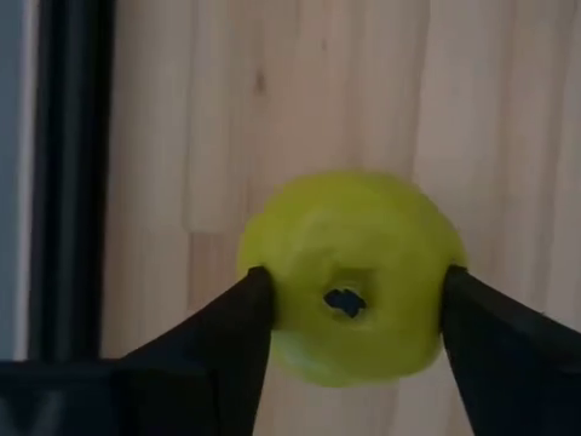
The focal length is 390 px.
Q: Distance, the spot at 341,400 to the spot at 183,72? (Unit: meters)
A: Around 0.148 metres
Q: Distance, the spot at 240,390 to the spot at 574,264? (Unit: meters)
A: Around 0.137 metres
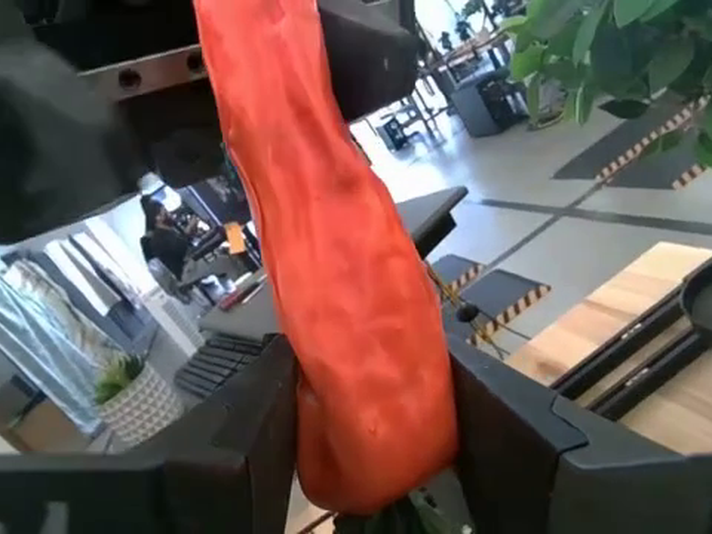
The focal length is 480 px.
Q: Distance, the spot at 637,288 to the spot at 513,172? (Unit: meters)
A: Around 3.351 metres
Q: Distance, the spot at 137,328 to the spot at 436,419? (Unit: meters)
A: Around 5.103 metres
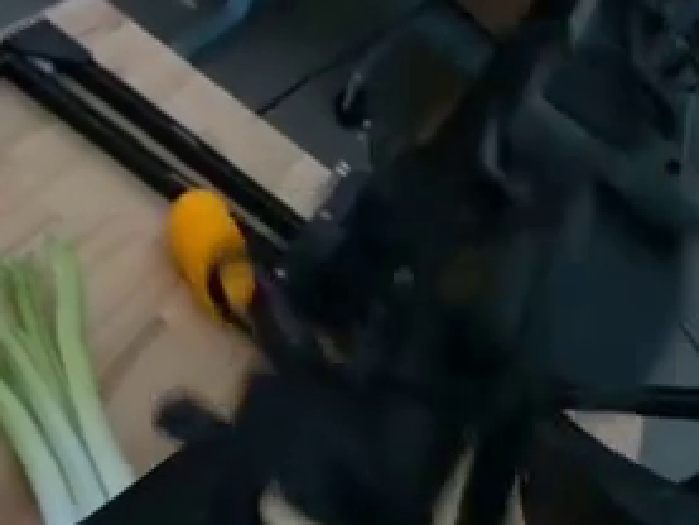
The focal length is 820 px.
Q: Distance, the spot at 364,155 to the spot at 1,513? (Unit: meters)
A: Around 2.064 metres
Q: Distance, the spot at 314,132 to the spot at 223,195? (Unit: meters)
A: Around 1.681 metres
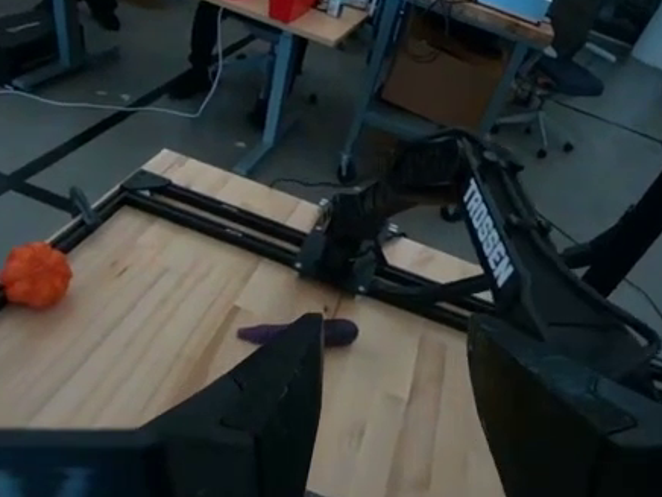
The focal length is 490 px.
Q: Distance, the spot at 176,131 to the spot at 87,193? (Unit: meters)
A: Around 0.696 metres
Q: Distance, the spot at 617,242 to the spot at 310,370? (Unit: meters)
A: Around 0.659 metres
